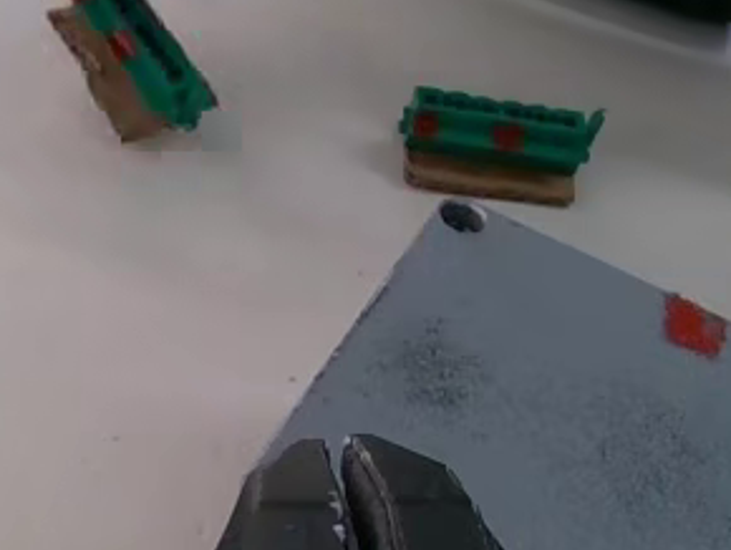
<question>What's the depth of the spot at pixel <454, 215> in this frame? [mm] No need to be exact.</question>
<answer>It's 163 mm away.</answer>
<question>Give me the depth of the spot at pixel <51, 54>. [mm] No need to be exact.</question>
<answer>I'd say 236 mm.</answer>
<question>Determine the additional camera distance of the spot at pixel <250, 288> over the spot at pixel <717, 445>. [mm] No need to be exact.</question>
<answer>My estimate is 66 mm.</answer>
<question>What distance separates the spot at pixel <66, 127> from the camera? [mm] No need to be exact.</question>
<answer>The spot at pixel <66, 127> sits about 221 mm away.</answer>
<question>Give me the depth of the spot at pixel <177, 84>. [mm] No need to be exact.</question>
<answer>The spot at pixel <177, 84> sits about 219 mm away.</answer>
